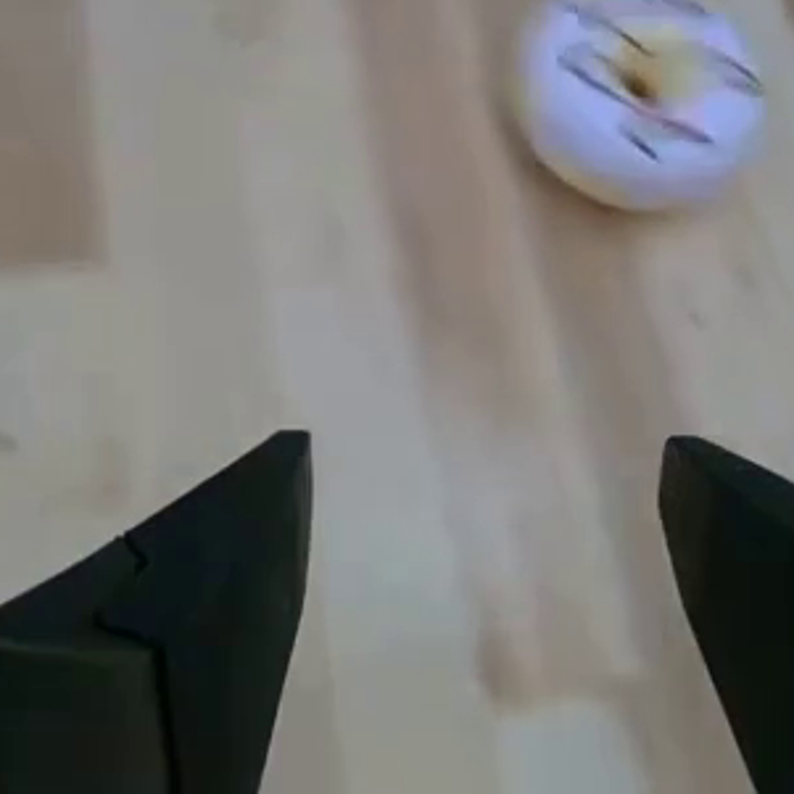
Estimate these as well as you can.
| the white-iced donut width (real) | 8 centimetres |
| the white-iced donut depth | 27 centimetres |
